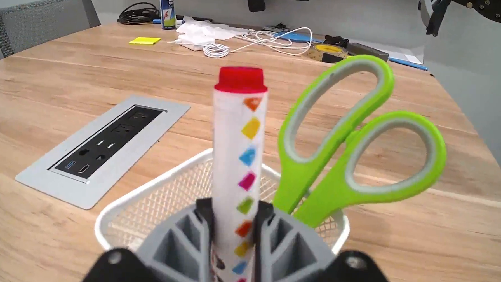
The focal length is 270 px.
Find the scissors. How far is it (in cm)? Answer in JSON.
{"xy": [384, 194], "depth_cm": 12.0}
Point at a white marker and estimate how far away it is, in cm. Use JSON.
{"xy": [238, 166], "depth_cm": 9.2}
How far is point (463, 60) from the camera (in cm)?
91.9
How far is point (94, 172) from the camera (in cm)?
30.8
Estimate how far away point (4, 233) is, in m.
0.23
